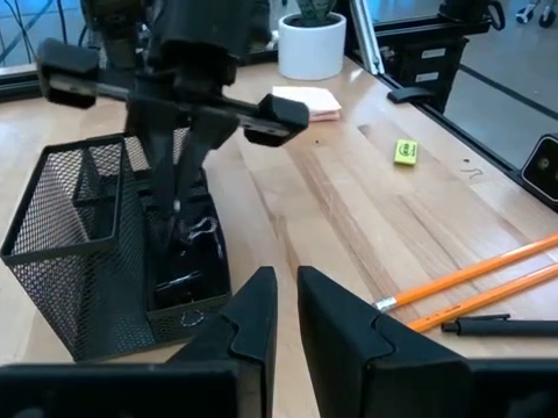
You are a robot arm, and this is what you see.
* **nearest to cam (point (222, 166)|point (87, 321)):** point (87, 321)
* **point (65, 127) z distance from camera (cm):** 47
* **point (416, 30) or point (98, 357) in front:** point (98, 357)
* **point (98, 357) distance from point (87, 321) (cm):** 3
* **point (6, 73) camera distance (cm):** 59
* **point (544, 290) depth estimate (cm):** 27
